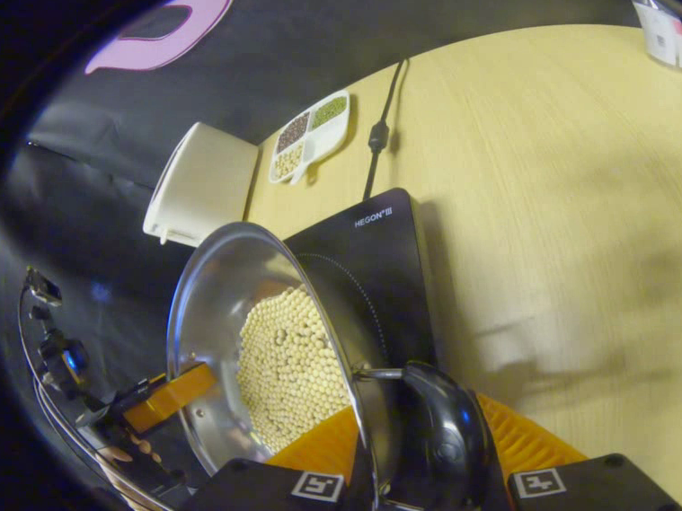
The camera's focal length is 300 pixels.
<question>Which has the larger distance to the camera, the surface at <317, 380> or the surface at <261, 418>?
A) the surface at <317, 380>
B) the surface at <261, 418></question>
<answer>B</answer>
<question>Under 0.03 meters from the camera, the surface at <455, 460>?
A) Yes
B) No</question>
<answer>B</answer>
<question>Need to know how much deeper the surface at <234, 298> is than the surface at <621, 366>.
A) 0.331 meters
B) 0.180 meters
C) 1.125 meters
D) 0.611 meters</question>
<answer>B</answer>
<question>What's the camera depth reading for the surface at <220, 245>?
A) 0.916 meters
B) 0.234 meters
C) 0.582 meters
D) 0.369 meters</question>
<answer>B</answer>
<question>Tell me how far it is between the surface at <317, 380> and the surface at <234, 298>.
A) 0.265 meters
B) 0.186 meters
C) 0.130 meters
D) 0.091 meters</question>
<answer>C</answer>
<question>Find the real distance, not the image one, between the surface at <455, 460> and the surface at <512, 124>.
A) 0.184 meters
B) 0.282 meters</question>
<answer>B</answer>
<question>What's the range from the camera to the surface at <512, 124>?
A) 0.113 meters
B) 0.204 meters
C) 0.063 meters</question>
<answer>B</answer>
